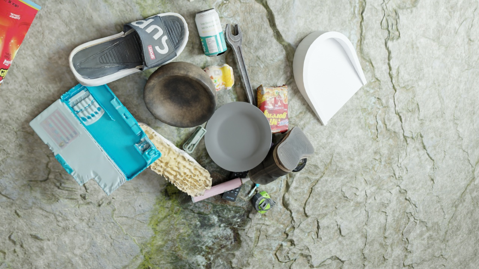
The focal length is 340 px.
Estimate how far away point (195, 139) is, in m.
0.869
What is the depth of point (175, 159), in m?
0.823
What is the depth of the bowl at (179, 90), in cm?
77.7
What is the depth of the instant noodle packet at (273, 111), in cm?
92.4
